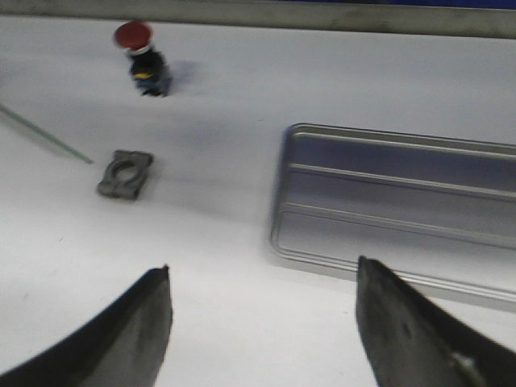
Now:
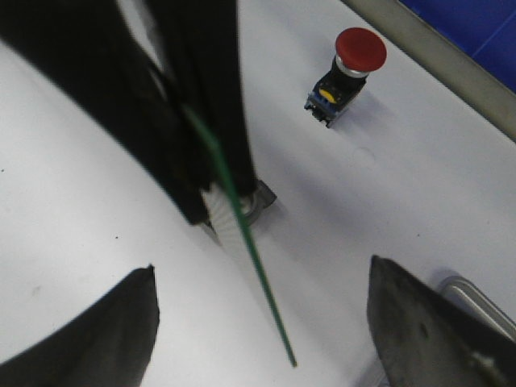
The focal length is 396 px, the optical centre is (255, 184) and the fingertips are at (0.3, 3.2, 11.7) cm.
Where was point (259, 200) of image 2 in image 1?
[139, 163]
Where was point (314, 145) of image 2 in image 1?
[160, 112]
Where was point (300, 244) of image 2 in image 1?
[185, 172]
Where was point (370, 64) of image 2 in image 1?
[143, 38]
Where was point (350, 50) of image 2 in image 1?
[126, 39]
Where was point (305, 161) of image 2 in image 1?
[160, 124]
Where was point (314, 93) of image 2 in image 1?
[137, 81]
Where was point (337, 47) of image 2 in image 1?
[118, 42]
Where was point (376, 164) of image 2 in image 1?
[210, 98]
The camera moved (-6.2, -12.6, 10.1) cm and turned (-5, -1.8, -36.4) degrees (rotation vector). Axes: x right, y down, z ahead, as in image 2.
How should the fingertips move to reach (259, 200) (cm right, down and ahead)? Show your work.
In image 1: (139, 163)
Lens distortion: small
Corrected for the turn = (139, 163) rotated by (5, 1.8, 36.4) degrees = (196, 69)
Shift in y = 69 - 200 = -131 px
Pixels from centre = 69 - 184 = -115 px
Depth = (focal length × move down - pixels from centre × move ahead) / shift = (396 × (-12.6) - (-115) × 10.1) / (-131) = (-4989.6 - (-1161.5)) / (-131) = -3828.1 / (-131) = 29.2 cm
Right of the camera = (x - centre x) × depth / focal length = (259 - 255) × 29.2 / 396 = 0.3 cm
Down from the camera = (y - centre y) × depth / focal length = (200 - 184) × 29.2 / 396 = 1.2 cm
From the fingertips = (right, down, depth) - fingertips = (0.3, 1.2, 29.2) - (0.3, 3.2, 11.7) = (0.0, -2.0, 17.5) cm
Between the fingers? no
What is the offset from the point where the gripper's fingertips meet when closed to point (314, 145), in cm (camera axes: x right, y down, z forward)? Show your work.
In image 1: (160, 112)
Lens distortion: small
Corrected for the turn = (160, 112) rotated by (5, 1.8, 36.4) degrees = (243, 39)
Shift in y = 39 - 145 = -106 px
Pixels from centre = 39 - 184 = -145 px
Depth = (focal length × move down - pixels from centre × move ahead) / shift = (396 × (-12.6) - (-145) × 10.1) / (-106) = (-4989.6 - (-1464.5)) / (-106) = -3525.1 / (-106) = 33.3 cm
Right of the camera = (x - centre x) × depth / focal length = (314 - 255) × 33.3 / 396 = 5.0 cm
Down from the camera = (y - centre y) × depth / focal length = (145 - 184) × 33.3 / 396 = -3.3 cm
From the fingertips = (right, down, depth) - fingertips = (5.0, -3.3, 33.3) - (0.3, 3.2, 11.7) = (4.7, -6.5, 21.6) cm
Between the fingers? no
